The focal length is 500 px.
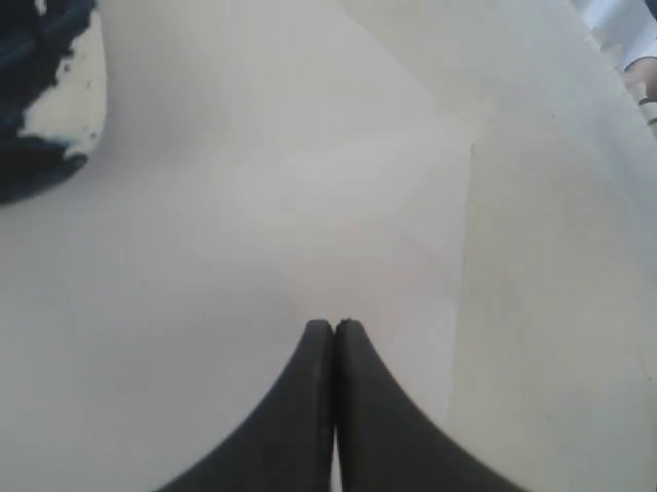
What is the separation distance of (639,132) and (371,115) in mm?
427

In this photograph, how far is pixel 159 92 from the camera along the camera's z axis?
198mm

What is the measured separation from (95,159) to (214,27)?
9.5 cm

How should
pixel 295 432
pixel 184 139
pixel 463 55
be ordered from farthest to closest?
1. pixel 463 55
2. pixel 184 139
3. pixel 295 432

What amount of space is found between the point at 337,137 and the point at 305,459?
0.651 feet

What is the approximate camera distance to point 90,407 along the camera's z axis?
0.140 meters

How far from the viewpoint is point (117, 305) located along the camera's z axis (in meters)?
0.155

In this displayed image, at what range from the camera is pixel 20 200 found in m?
0.151

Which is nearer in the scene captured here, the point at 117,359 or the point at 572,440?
the point at 117,359

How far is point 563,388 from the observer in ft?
0.903

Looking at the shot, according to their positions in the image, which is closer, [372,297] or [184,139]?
[184,139]

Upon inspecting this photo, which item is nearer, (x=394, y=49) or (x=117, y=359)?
(x=117, y=359)

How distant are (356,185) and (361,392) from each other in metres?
0.166

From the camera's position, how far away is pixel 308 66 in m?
0.260

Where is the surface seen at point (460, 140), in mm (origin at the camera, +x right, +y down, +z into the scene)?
(84, -52, 320)

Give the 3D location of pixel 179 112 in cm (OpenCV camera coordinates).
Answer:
(-5.8, -4.4, 20.0)

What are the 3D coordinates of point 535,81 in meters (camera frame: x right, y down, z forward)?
(0.179, -0.122, 0.438)

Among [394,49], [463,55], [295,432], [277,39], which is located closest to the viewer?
[295,432]

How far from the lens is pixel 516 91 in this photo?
40.5cm

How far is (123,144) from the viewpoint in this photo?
17.9 cm

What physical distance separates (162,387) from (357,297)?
8.9cm

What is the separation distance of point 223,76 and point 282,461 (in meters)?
0.188

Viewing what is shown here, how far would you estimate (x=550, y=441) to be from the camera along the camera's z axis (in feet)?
0.823
